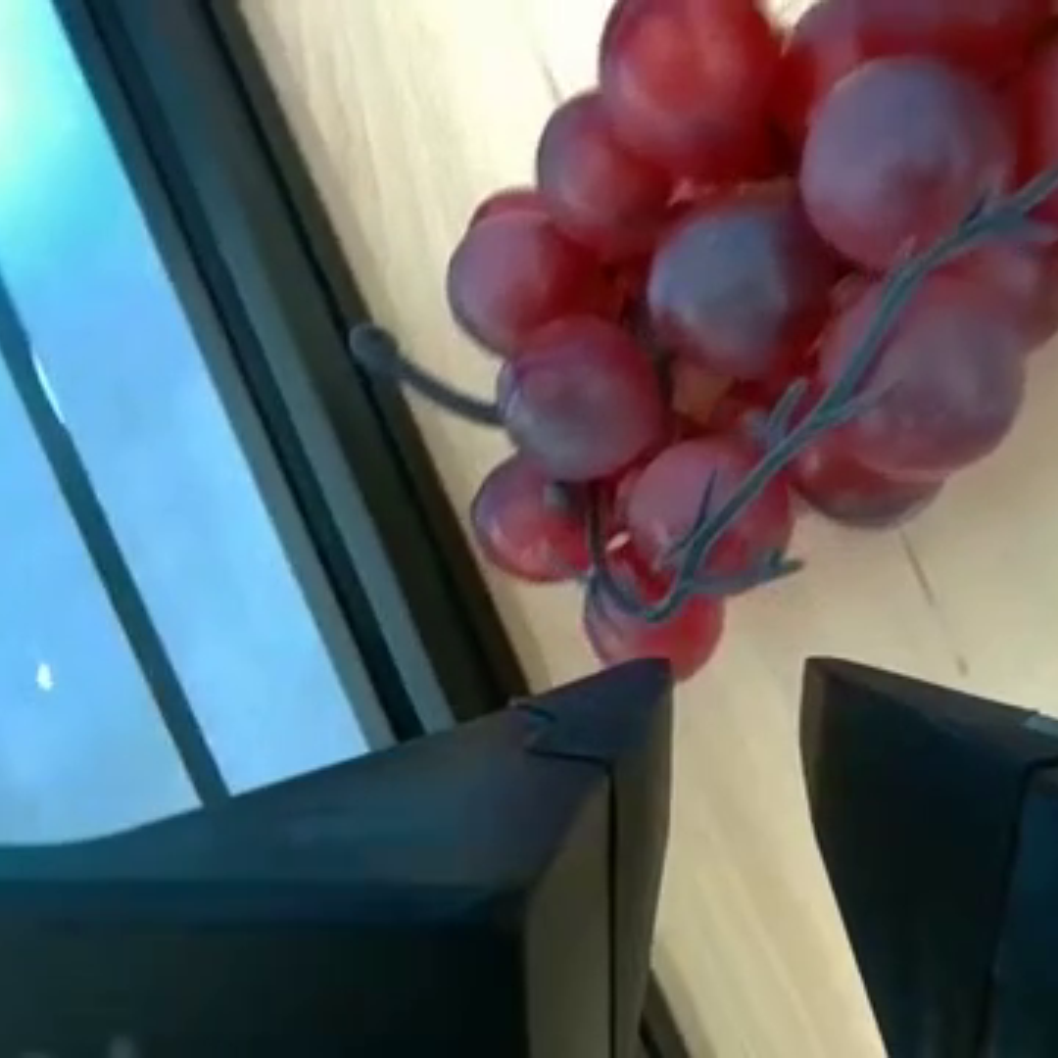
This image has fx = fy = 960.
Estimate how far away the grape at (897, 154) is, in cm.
8.5
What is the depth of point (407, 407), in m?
0.166
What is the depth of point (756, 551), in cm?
11.2
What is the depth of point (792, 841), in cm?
14.5
